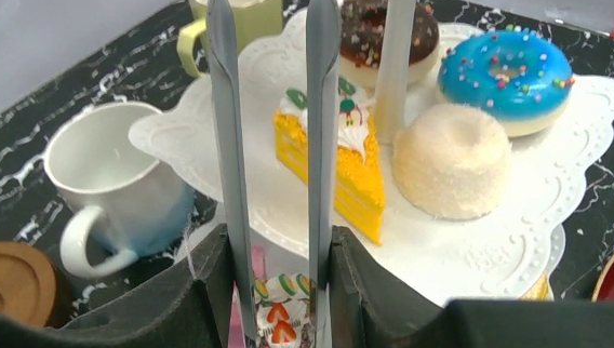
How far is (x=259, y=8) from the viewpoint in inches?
15.53

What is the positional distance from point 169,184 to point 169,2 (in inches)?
17.91

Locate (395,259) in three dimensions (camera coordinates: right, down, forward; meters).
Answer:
(0.038, 0.037, 0.200)

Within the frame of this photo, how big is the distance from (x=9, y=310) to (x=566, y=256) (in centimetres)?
39.0

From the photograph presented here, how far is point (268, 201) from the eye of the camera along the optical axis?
213 mm

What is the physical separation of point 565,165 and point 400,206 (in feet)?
0.268

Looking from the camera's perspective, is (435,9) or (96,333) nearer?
(96,333)

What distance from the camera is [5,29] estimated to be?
513mm

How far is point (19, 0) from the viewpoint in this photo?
1.684 feet

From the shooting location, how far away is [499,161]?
206 mm

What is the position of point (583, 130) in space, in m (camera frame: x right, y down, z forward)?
(0.139, -0.022, 0.235)

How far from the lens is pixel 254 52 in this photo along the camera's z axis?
0.922 feet

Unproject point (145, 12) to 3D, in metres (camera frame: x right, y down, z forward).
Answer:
(-0.227, -0.226, 0.657)

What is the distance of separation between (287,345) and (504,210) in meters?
0.127

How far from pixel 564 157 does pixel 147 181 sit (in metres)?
0.242

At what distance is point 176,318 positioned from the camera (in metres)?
0.081

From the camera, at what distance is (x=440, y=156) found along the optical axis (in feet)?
0.675

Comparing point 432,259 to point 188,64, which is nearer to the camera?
point 432,259

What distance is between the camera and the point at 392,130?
23.4cm

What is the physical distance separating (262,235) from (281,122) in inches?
2.15

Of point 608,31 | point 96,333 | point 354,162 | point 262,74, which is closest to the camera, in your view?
point 96,333

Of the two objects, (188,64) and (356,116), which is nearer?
(356,116)

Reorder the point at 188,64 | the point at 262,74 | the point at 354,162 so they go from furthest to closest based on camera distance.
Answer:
1. the point at 188,64
2. the point at 262,74
3. the point at 354,162
